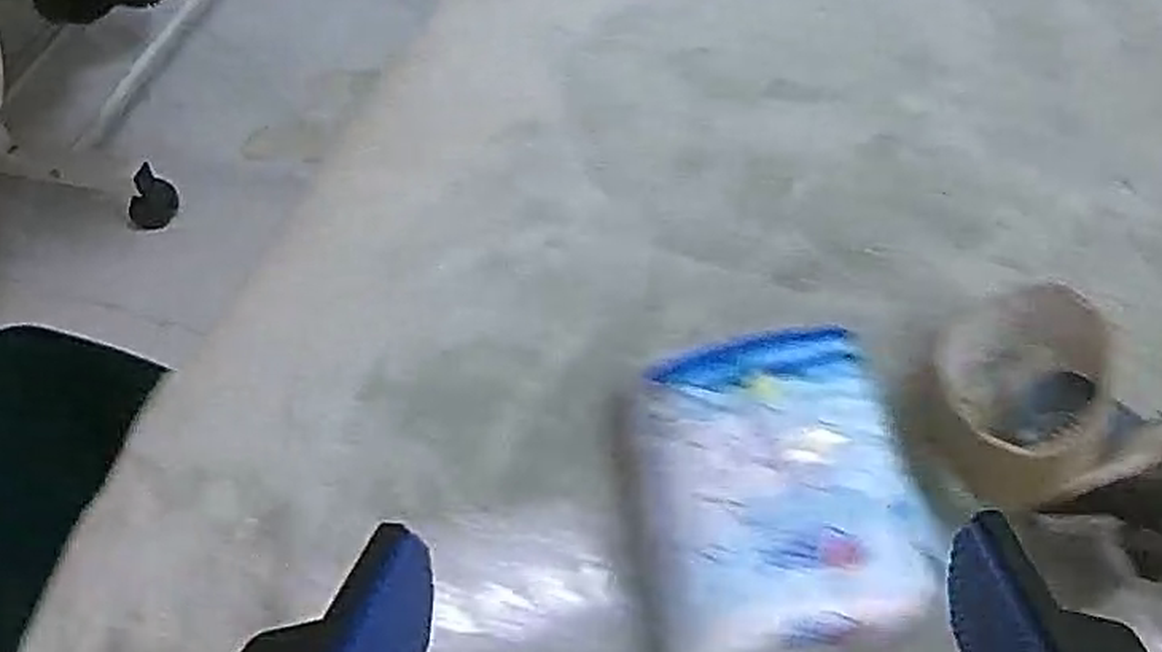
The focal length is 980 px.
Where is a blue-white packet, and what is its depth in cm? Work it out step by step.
Position in the image: (775, 503)
Edge pixels: (633, 538), (908, 470)
Size in the image = sqrt((908 - 633)^2 + (538 - 470)^2) = 283 px
Real size: about 5.9 cm
Depth = focal length * real size / size in the image = 980 * 5.9 / 283 = 20.4 cm
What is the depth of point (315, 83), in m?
0.984
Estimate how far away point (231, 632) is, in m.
0.190
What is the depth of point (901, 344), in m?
0.247
